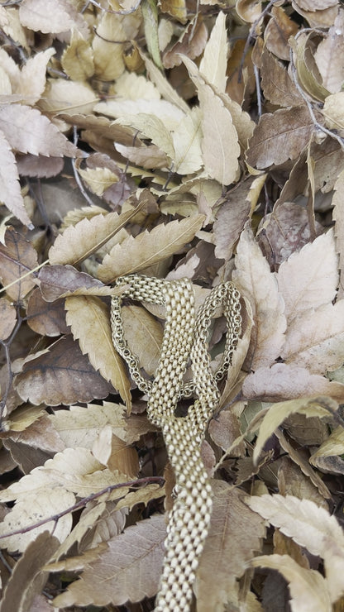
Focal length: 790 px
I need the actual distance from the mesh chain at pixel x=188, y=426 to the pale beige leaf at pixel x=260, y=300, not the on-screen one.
5.7 cm
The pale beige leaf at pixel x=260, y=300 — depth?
31.2 cm
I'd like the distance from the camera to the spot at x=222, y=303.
32.5 cm
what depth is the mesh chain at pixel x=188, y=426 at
30.6 cm
